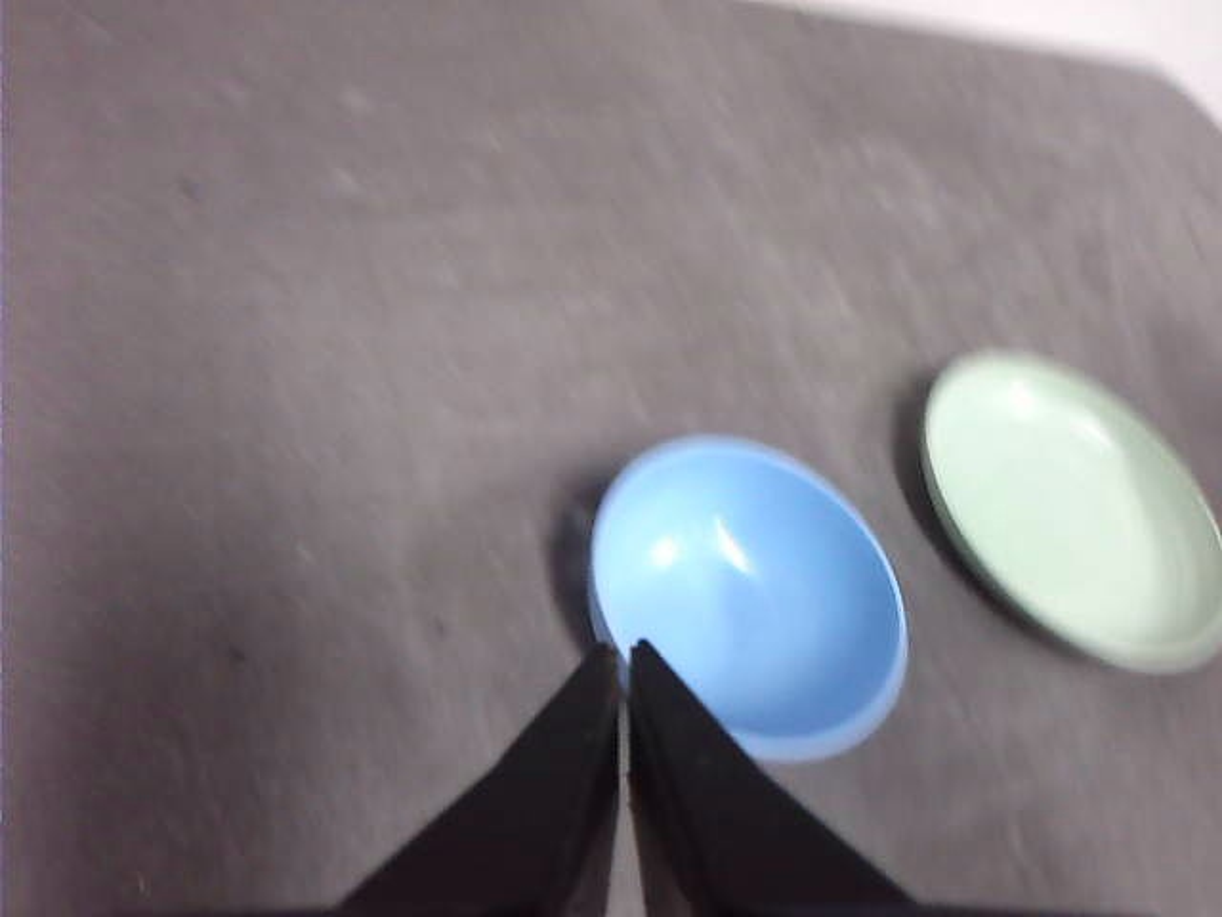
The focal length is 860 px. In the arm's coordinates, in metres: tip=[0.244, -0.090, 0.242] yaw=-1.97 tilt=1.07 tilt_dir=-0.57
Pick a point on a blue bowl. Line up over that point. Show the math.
Blue bowl: pixel (749, 593)
Spot straight below the gripper: below the image
Gap right in the image ≈ 0.121 m
Gap up in the image ≈ 0.150 m
Image right, in the arm's axes = (cos(yaw), sin(yaw)) = (cos(-1.97), sin(-1.97)) = (-0.389, -0.921)
Image up, in the arm's axes = (-sin(yaw), cos(yaw)) = (0.921, -0.389)
Move = gap right · image right + gap up · image up = 0.121 · (-0.389, -0.921) + 0.150 · (0.921, -0.389) = (0.091, -0.170) m
New position = tip + move = (0.244, -0.090) + (0.091, -0.170) = (0.335, -0.260) m
Distance to move = √(0.091² + (-0.170)²) = 0.193 m
Lined up before the move (within 0.02 m)? 0.193 ≥ 0.02, so no
